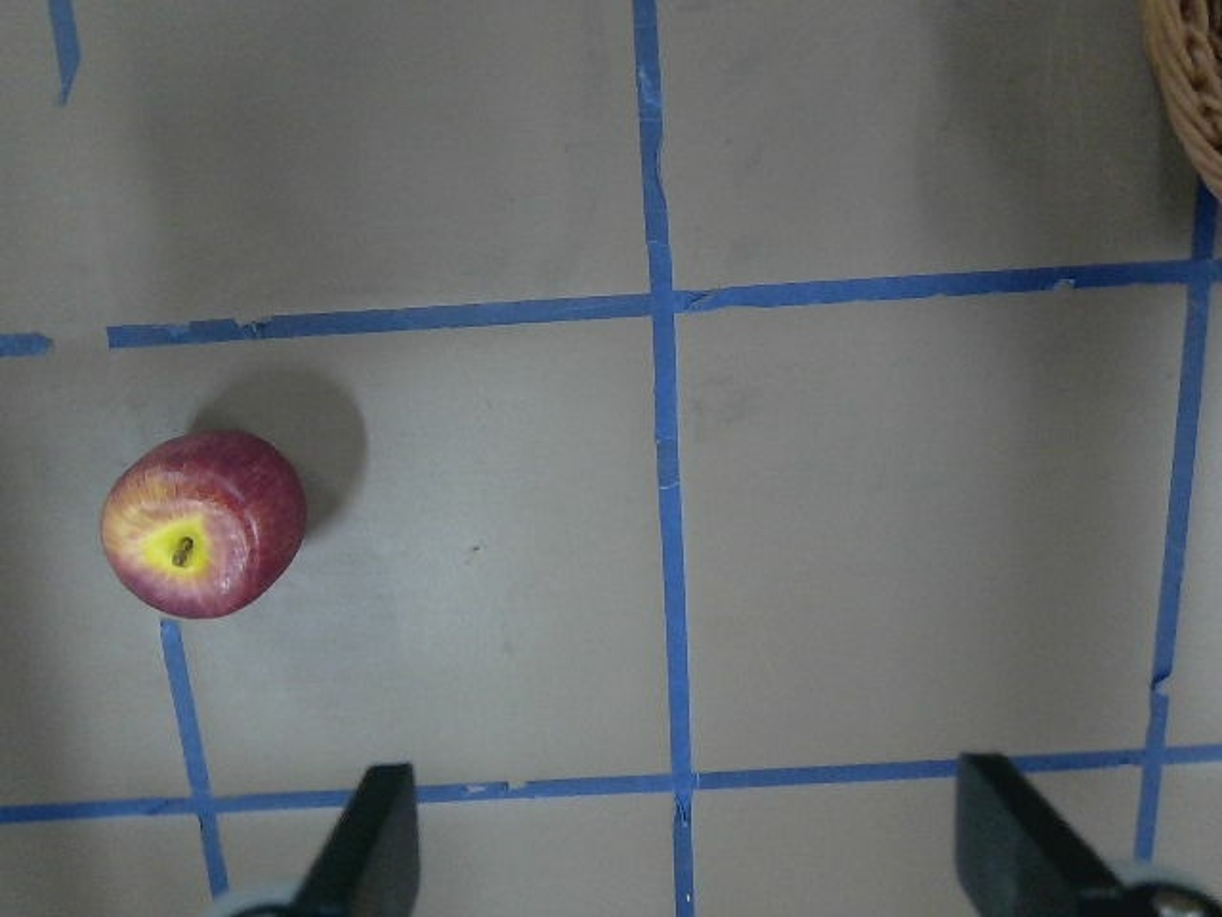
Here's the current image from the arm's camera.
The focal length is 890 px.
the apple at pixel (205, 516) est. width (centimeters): 7.9
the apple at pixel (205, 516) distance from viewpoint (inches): 13.8
